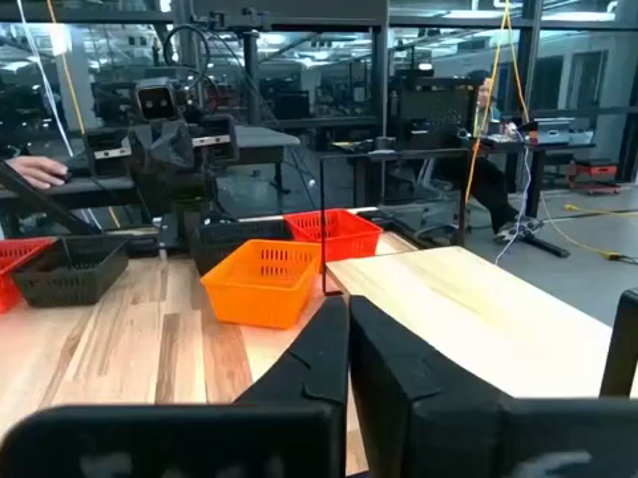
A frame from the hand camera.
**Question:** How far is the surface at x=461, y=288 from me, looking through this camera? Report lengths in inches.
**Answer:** Roughly 18.9 in.

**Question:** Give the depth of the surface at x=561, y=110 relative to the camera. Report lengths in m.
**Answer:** Roughly 4.212 m.

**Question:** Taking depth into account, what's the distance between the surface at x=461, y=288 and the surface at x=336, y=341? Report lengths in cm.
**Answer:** Roughly 43.1 cm.

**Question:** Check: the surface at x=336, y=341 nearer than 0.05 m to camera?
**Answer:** No.

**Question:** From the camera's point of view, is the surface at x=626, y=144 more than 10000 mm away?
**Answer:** No.

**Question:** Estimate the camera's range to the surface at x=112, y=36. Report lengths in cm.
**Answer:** Roughly 308.5 cm.

